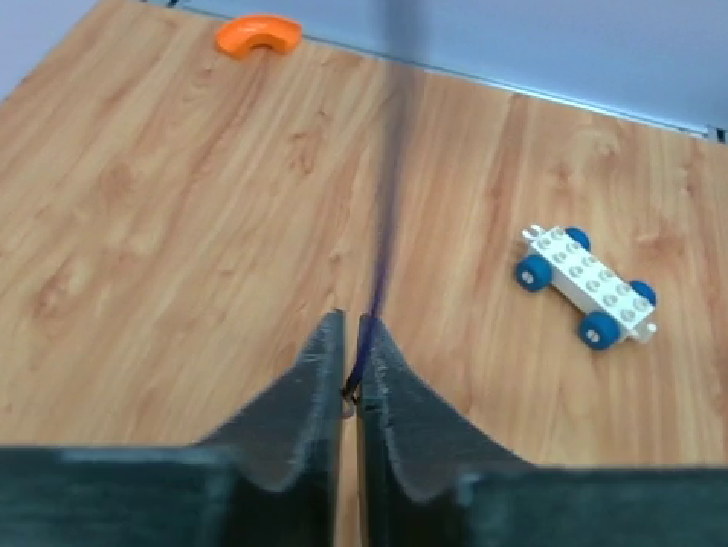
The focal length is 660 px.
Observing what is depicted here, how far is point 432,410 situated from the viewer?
94 millimetres

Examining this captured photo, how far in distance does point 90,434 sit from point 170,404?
0.167ft

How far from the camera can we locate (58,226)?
19.93 inches

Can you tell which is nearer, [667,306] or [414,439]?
[414,439]

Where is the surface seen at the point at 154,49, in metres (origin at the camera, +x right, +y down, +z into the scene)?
(-0.208, -0.222, 0.645)

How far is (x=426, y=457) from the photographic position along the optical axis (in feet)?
0.245

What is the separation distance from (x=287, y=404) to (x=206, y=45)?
63.5 cm

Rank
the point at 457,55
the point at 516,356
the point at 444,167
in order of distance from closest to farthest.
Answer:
the point at 516,356 < the point at 444,167 < the point at 457,55

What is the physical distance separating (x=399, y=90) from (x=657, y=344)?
0.333 meters

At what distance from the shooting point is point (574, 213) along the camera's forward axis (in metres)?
0.570

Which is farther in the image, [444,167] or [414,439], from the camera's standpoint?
[444,167]

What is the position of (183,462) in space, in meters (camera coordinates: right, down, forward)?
(-0.009, 0.010, 0.035)

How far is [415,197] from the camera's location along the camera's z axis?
56.3cm

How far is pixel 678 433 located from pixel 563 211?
0.204 meters

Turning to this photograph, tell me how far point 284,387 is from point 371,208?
0.456m

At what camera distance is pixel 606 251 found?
0.548 meters

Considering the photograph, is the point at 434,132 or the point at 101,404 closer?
the point at 101,404

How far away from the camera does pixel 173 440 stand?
1.367 feet

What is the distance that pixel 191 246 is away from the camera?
507 mm

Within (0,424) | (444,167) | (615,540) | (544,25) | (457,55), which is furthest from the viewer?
(457,55)

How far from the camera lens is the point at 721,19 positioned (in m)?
0.637

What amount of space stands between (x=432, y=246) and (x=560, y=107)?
0.775ft

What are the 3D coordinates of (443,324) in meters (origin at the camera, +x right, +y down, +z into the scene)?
(0.058, 0.037, 0.489)
